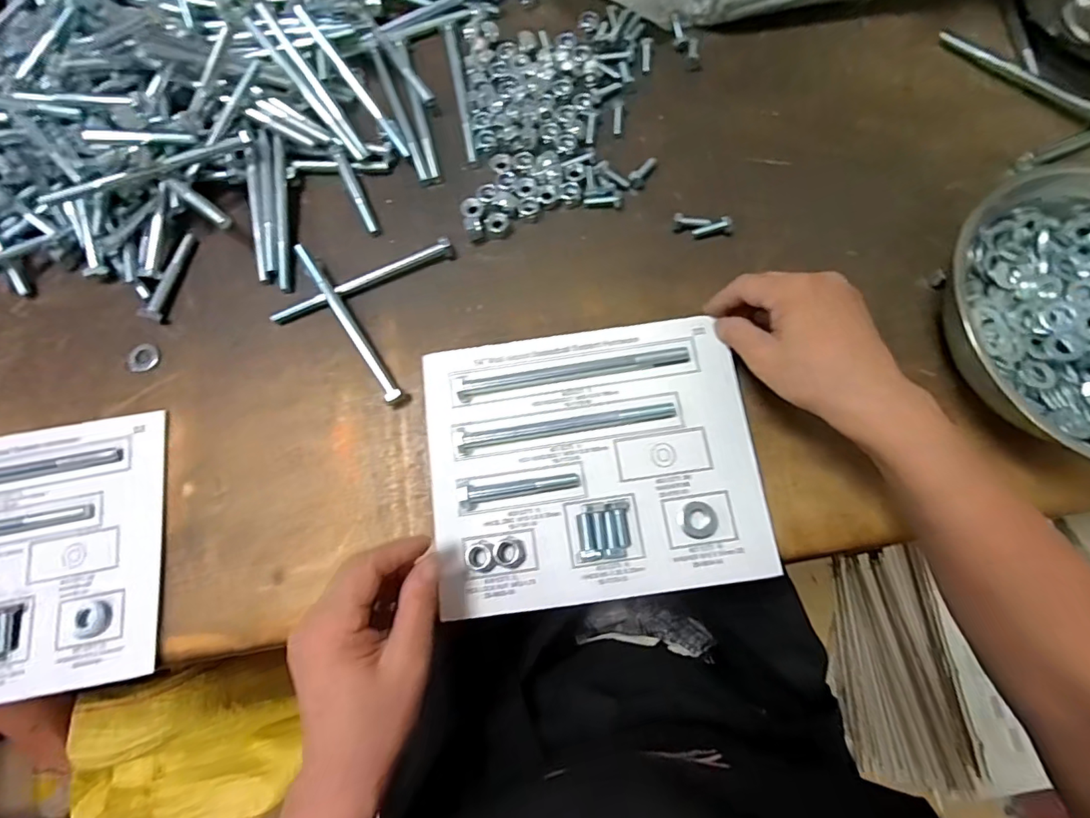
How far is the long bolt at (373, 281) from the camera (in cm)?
42.2
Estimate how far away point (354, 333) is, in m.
0.40
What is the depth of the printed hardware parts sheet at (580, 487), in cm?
36.0
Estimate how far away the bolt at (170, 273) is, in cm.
42.9
